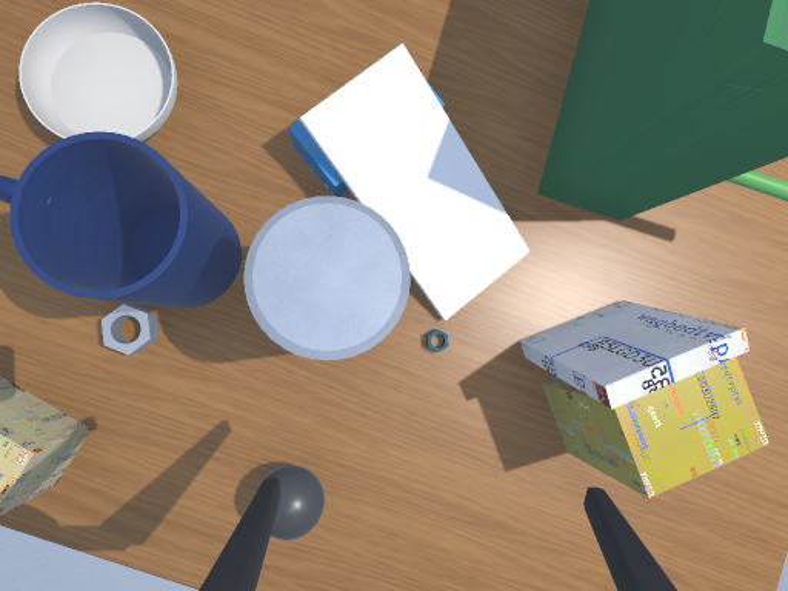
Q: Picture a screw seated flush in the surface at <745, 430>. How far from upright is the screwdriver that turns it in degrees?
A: 0
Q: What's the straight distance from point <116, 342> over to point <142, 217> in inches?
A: 2.9
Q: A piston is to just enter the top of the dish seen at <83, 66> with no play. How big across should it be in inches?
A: 3.2
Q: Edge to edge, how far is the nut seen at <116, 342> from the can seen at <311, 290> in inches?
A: 2.9
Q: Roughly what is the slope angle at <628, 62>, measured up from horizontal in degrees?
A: 90
